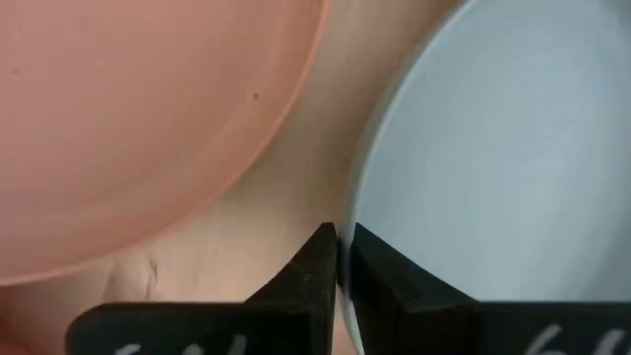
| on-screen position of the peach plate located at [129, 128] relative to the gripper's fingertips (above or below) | above |
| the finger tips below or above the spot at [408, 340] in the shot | above |
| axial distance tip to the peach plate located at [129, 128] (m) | 0.005 |
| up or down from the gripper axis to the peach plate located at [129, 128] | up |
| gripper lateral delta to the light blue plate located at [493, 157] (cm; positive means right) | 6.3 |
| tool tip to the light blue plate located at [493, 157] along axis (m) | 0.030 |
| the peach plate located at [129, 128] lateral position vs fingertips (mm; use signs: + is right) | -70 |
